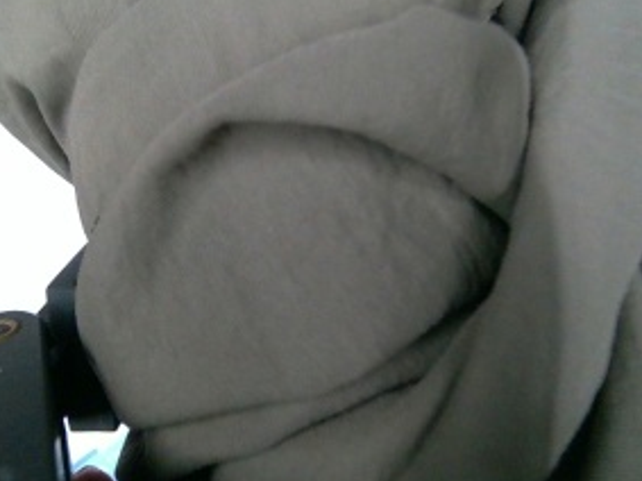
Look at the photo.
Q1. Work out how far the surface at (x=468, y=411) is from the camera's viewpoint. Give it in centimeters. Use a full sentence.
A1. Relative to the camera, the surface at (x=468, y=411) sits at a depth of 6.1cm.

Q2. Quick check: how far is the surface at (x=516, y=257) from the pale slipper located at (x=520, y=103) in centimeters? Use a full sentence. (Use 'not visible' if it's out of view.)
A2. not visible

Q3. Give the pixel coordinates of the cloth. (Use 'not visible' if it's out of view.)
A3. (x=321, y=214)

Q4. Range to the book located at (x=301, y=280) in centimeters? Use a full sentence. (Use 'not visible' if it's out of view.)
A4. not visible

